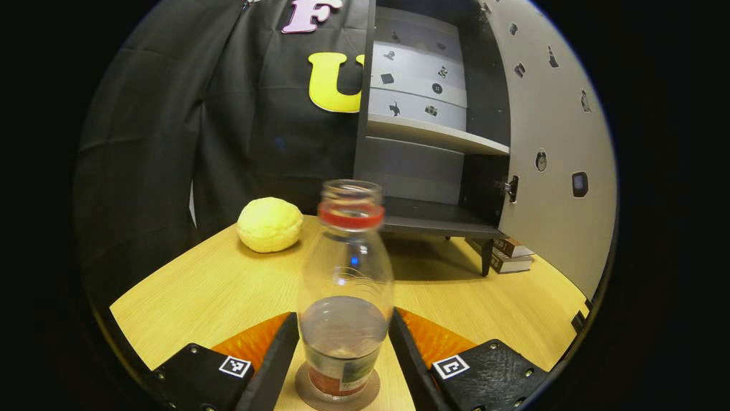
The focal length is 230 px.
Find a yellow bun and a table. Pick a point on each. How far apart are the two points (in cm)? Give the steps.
Yellow bun: pixel (270, 224), depth: about 47.2 cm
Table: pixel (208, 301), depth: about 29.1 cm
Offset across the image: about 14.1 cm
Depth offset = 47.2 - 29.1 = 18.1 cm
Distance = sqrt(offset across the image^2 + depth offset^2) = sqrt(14.1^2 + 18.1^2) = 22.9 cm
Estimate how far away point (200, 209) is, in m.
0.99
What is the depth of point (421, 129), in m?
0.38
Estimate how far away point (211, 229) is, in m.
1.01
